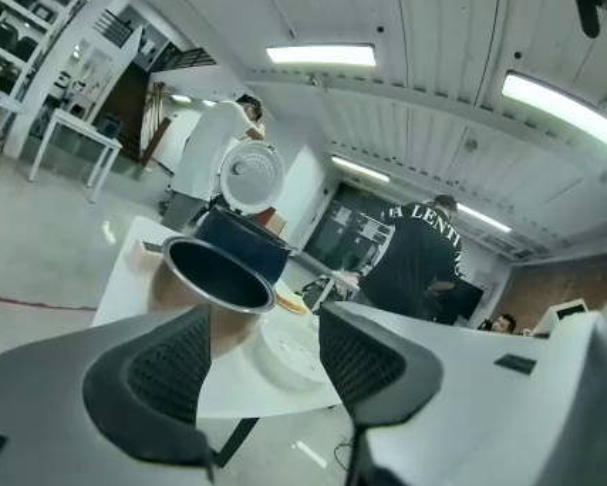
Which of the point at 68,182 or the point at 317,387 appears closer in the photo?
the point at 317,387

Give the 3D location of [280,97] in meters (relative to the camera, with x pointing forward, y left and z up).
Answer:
(3.249, 0.342, 2.589)

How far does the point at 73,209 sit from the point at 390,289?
9.309 ft

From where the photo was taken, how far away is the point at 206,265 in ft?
1.440

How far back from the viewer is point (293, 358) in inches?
20.00

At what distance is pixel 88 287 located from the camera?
97.4cm

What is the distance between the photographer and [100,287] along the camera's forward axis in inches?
41.45

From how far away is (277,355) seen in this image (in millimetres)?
472

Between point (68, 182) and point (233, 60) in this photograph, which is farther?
point (233, 60)

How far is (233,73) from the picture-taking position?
2666 mm

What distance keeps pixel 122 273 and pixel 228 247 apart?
25.2 centimetres

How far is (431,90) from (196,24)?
3.136 m

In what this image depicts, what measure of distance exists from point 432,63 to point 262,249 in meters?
2.244

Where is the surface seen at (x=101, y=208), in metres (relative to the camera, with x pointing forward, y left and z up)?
(1.763, 2.256, 0.295)

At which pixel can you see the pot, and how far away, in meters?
(215, 272), 0.450 meters

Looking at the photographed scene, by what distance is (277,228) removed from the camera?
4.069 meters

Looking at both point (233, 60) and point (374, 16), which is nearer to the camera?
point (374, 16)

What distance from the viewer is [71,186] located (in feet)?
5.172
